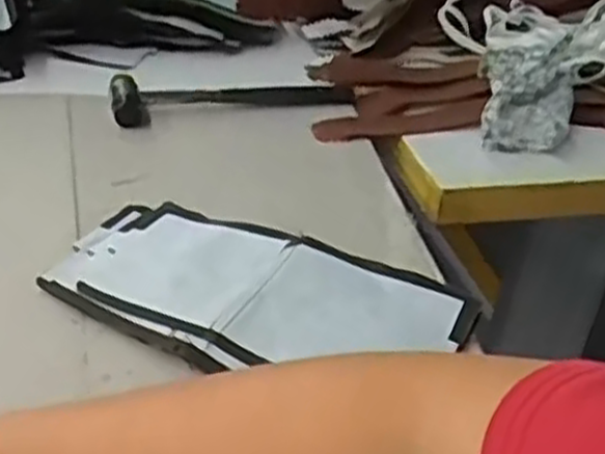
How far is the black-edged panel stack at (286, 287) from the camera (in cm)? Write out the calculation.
Edges: (71, 250), (465, 345)
Physical span ≈ 26.9 cm
Apparent span = √((465 − 71)² + (345 − 250)²) = 405 px
Focal length ≈ 830 px
Depth = focal length × physical span / apparent span = 830 × 26.9 / 405 = 55.1 cm
